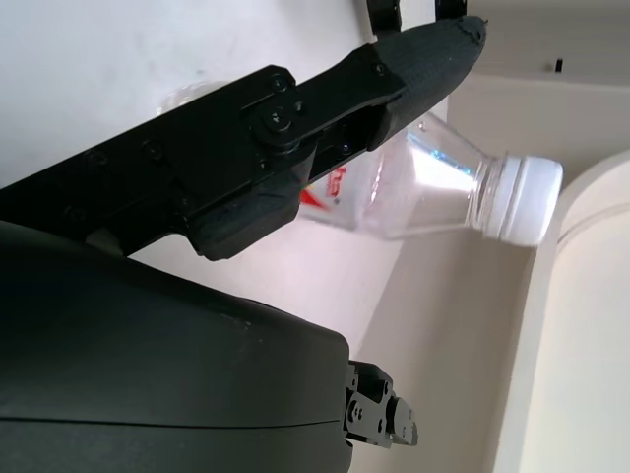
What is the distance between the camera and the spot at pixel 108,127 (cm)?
16.2 cm, roughly.

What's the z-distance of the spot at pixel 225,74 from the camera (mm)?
The camera is 215 mm from the spot at pixel 225,74.

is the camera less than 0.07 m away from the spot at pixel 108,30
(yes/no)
No

